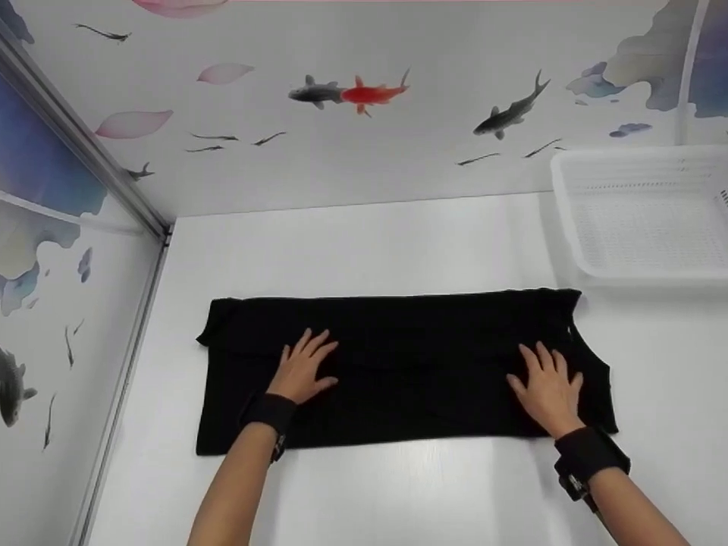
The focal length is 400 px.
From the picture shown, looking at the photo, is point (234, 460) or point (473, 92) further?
point (473, 92)

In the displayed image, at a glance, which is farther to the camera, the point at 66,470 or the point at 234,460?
the point at 66,470

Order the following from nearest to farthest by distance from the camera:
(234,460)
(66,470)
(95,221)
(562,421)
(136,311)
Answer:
(234,460)
(562,421)
(66,470)
(95,221)
(136,311)

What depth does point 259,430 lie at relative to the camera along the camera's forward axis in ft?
1.641

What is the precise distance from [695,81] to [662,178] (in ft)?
0.602

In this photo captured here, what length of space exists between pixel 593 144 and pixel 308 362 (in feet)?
2.061

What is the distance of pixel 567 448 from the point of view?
49.4 cm

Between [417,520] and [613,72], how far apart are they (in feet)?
2.367

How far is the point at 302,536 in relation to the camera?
57.1 cm

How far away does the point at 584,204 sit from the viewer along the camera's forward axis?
0.767m

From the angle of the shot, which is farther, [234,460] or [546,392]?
[546,392]

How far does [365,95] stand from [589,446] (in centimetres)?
58.2

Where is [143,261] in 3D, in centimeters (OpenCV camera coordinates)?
(-48.1, -2.6, 86.9)

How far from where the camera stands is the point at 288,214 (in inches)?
34.78

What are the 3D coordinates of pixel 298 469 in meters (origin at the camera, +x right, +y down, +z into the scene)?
(-0.101, 0.300, 0.616)

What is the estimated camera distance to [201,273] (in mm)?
807

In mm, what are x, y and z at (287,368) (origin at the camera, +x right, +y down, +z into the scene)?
(-119, 147, 624)

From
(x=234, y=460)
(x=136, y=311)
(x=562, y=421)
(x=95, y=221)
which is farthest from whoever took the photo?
(x=136, y=311)

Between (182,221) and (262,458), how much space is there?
60.4 cm

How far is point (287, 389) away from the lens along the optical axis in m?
0.575

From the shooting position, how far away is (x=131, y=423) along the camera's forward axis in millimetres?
663

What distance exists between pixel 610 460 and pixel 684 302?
375mm

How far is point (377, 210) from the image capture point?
873mm
